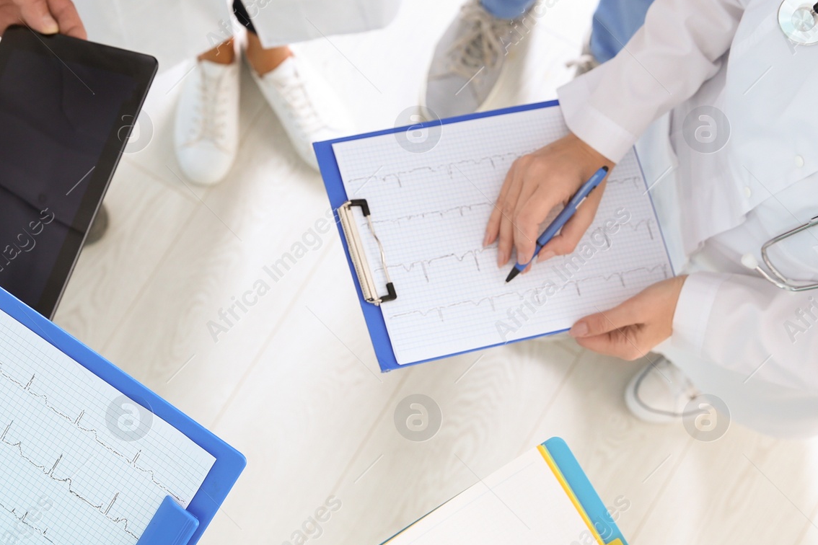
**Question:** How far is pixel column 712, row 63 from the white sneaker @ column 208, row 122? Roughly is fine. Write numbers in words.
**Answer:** Twenty-seven inches

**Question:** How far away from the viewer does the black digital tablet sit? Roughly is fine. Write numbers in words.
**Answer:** Thirty-six inches

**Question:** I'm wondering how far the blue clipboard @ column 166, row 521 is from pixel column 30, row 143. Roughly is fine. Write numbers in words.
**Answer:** Fifteen inches

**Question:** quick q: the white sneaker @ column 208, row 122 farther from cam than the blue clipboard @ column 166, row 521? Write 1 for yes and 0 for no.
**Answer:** 1

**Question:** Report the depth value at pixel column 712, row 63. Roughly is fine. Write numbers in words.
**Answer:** Thirty-seven inches

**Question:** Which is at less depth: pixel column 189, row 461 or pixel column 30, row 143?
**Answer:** Pixel column 189, row 461

